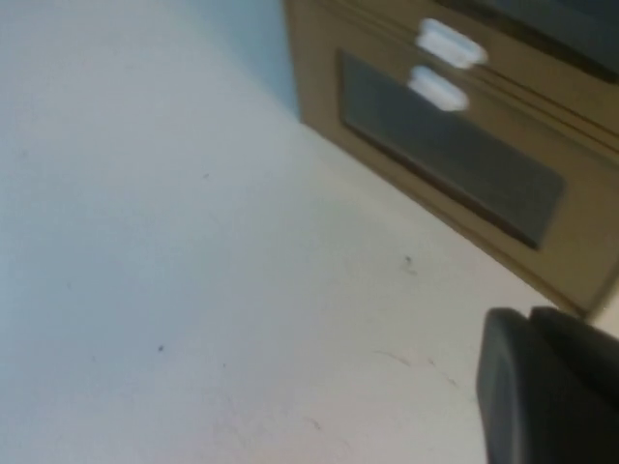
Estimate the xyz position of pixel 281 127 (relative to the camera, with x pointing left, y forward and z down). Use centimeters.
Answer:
(1.8, 53.7, -10.3)

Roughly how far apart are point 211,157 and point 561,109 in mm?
306

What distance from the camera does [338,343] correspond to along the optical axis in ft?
1.336

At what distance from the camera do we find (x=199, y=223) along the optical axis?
18.80 inches

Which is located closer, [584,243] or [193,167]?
[584,243]

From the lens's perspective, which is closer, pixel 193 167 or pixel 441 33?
pixel 441 33

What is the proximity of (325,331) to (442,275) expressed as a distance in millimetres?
98

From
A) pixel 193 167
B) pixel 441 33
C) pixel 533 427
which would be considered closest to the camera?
pixel 533 427

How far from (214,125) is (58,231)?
0.167 metres

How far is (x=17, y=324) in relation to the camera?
43.3cm

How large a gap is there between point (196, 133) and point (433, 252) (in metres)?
0.243

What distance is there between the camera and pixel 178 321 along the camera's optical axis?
42.6 centimetres

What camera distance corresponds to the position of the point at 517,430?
0.067m

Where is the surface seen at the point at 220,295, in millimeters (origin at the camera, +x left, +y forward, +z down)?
(61, 436, 43)

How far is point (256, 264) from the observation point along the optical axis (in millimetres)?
450

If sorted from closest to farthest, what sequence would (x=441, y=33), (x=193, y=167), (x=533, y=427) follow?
1. (x=533, y=427)
2. (x=441, y=33)
3. (x=193, y=167)

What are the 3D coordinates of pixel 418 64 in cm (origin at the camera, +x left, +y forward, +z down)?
(-7.2, 36.2, -10.8)

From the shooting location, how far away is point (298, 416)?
0.379m

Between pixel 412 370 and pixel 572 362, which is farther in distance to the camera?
pixel 412 370

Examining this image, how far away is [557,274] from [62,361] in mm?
346

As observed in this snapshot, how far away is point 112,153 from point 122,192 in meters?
0.052

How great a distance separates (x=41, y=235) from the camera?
0.481m

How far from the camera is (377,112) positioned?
0.435m
